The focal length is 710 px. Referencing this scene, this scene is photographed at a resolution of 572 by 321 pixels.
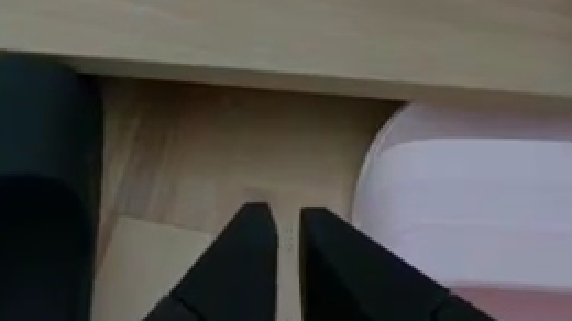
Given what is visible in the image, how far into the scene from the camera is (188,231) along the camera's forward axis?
1.016 feet

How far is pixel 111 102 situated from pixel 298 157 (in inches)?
3.78

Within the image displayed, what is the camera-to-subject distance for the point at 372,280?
81mm

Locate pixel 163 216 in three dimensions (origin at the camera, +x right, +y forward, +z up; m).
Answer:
(-0.054, 0.313, -0.025)

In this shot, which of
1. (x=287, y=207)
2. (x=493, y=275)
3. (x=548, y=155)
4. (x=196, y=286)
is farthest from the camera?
(x=287, y=207)

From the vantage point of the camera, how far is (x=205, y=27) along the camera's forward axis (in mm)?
305

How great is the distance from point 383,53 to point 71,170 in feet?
0.45

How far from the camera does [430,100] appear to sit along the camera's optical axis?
300 millimetres

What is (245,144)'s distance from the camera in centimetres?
33.8

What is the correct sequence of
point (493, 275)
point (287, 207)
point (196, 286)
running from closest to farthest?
point (196, 286) → point (493, 275) → point (287, 207)

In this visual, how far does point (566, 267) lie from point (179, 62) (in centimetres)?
16.4

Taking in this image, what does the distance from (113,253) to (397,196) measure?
12.2 centimetres

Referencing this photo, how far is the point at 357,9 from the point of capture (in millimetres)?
316

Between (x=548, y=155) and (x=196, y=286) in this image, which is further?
(x=548, y=155)

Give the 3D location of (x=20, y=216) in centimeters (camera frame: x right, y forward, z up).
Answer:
(-9.6, 25.1, -2.0)

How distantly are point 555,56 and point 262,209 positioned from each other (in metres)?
0.24

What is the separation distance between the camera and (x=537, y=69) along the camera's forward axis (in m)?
0.30

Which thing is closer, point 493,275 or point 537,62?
point 493,275

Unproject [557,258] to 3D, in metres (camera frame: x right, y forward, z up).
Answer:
(0.089, 0.245, -0.032)

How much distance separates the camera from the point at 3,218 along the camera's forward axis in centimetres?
24.8

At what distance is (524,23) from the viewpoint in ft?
1.04

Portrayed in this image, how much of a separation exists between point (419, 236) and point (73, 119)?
139 millimetres

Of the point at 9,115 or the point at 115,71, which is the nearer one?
the point at 9,115
